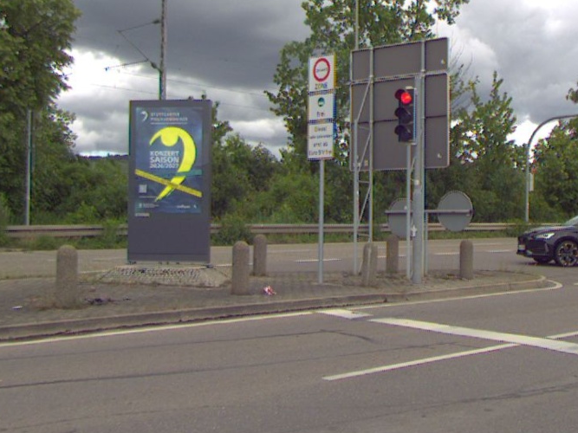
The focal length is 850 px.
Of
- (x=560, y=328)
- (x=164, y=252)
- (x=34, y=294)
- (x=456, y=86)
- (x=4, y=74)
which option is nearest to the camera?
(x=560, y=328)

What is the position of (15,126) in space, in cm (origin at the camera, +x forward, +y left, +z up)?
(2474, 780, 248)

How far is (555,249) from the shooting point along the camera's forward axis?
21.3 m

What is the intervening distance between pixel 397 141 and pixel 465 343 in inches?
320

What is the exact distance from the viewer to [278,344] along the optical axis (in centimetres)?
855

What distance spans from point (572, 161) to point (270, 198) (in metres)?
24.3

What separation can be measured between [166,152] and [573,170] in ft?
134

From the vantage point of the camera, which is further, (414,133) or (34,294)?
(414,133)

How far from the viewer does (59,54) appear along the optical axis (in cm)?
2534

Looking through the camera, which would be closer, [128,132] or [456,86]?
[128,132]

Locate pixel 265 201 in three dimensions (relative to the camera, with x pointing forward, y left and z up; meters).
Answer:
(33.80, 0.90, 0.59)

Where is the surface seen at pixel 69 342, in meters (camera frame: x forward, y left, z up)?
(8.57, 2.16, -1.20)

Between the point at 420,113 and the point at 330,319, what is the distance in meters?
6.90

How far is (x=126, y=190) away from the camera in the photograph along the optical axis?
47.6 ft

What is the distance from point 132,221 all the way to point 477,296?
5.83 meters

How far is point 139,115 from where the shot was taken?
569 inches

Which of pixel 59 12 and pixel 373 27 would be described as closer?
pixel 59 12

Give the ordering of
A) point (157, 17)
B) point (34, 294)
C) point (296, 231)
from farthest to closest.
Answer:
point (157, 17), point (296, 231), point (34, 294)

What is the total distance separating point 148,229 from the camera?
14.4m

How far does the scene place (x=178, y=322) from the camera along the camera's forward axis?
9.84m

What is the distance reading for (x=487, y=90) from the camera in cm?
4669

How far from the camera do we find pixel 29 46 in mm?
24976

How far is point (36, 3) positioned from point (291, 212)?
12.6m
